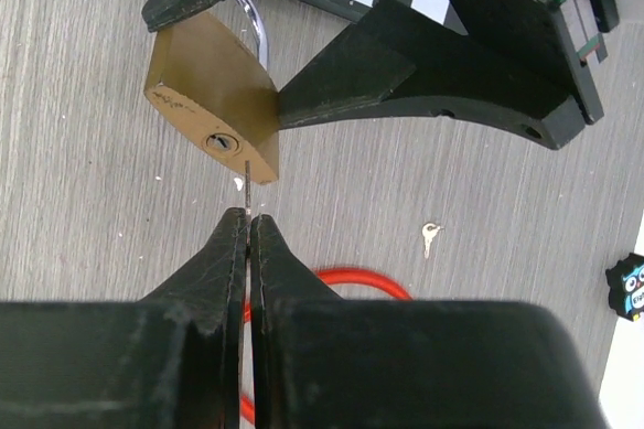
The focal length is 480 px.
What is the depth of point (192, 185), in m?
0.362
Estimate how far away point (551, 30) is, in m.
0.121
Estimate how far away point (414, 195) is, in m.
0.438
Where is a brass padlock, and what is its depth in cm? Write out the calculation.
Pixel: (212, 92)
Endpoints: (159, 31), (278, 161)
Apparent size = sqrt((278 - 159)**2 + (161 - 31)**2) = 176 px
Actual size ~ 6.8 cm
Distance = focal length * actual size / apparent size = 480 * 6.8 / 176 = 18.5 cm
